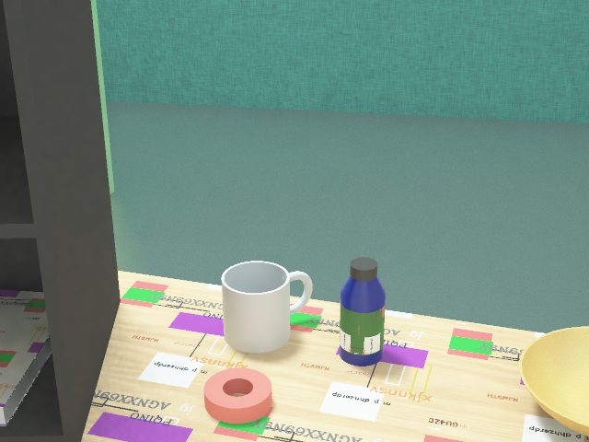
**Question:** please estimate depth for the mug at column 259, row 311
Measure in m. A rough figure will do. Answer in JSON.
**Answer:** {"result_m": 1.06}

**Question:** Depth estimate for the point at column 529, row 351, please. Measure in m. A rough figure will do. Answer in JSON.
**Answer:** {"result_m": 1.01}

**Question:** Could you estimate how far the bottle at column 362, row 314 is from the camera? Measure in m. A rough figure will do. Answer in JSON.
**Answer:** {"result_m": 1.03}

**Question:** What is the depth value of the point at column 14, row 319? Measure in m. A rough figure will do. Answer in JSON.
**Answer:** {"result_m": 1.08}

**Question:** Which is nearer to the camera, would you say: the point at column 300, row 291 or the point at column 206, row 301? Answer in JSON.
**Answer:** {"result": "point at column 206, row 301"}

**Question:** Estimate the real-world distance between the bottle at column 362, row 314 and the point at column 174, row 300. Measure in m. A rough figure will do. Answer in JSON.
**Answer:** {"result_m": 0.27}

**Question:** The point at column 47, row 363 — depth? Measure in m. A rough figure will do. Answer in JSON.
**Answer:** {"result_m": 1.04}

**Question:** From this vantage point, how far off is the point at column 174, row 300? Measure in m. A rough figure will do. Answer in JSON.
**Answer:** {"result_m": 1.18}

